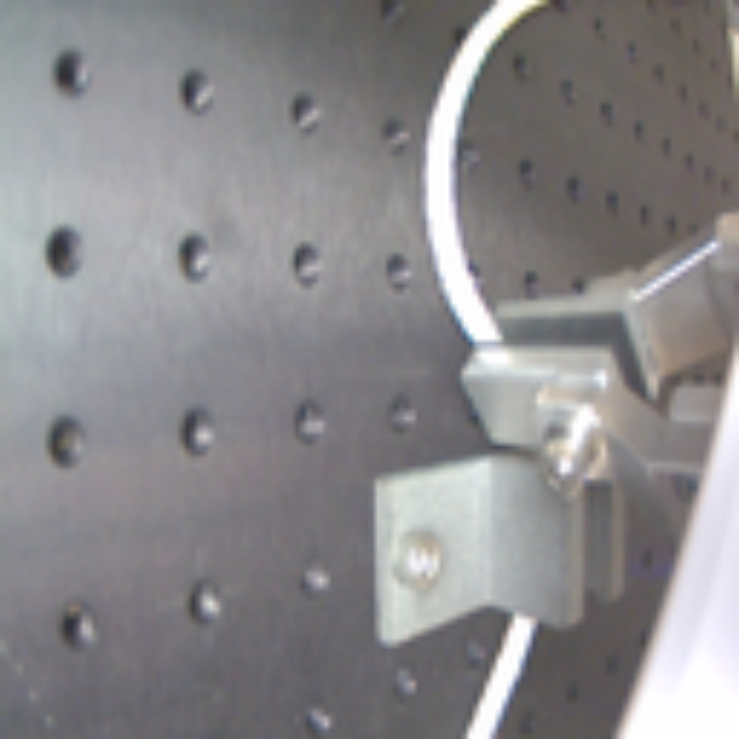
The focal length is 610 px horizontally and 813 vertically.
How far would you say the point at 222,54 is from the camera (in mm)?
113

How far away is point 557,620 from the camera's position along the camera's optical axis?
0.441 feet

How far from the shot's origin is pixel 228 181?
114 mm

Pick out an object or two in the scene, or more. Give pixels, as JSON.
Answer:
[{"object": "cable", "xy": [441, 158]}]

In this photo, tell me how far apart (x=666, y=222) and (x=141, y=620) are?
8.32 inches

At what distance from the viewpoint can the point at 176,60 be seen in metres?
0.107

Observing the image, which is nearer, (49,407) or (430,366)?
(49,407)

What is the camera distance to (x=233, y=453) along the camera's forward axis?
0.114 meters

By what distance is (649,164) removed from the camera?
0.212 meters

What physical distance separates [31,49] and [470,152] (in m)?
0.106

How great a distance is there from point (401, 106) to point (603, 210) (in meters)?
0.087

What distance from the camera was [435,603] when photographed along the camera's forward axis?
0.142 m

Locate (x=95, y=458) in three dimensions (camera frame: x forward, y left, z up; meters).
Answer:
(0.099, 0.047, -0.011)

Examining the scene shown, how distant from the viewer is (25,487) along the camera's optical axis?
0.300 feet

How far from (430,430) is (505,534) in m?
0.028

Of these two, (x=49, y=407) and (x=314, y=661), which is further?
(x=314, y=661)

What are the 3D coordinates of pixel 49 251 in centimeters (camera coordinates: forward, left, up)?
(9.7, 5.5, 1.6)

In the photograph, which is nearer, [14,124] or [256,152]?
[14,124]
